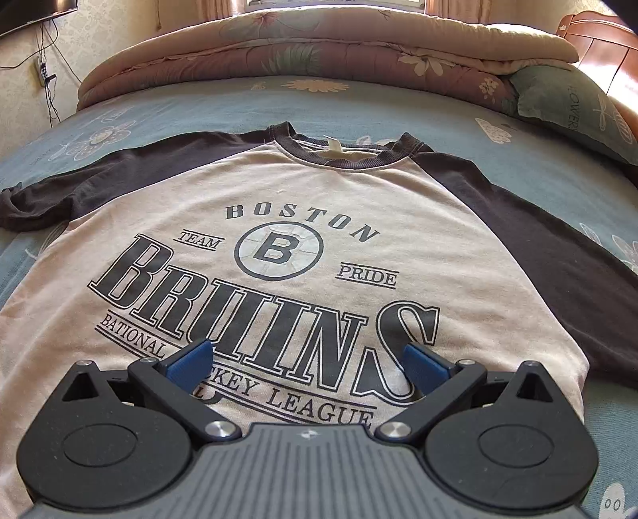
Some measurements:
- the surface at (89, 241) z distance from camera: 216 millimetres
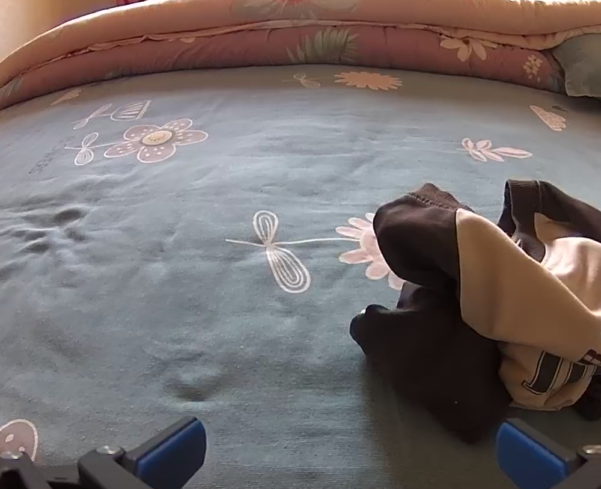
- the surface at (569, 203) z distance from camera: 322 millimetres
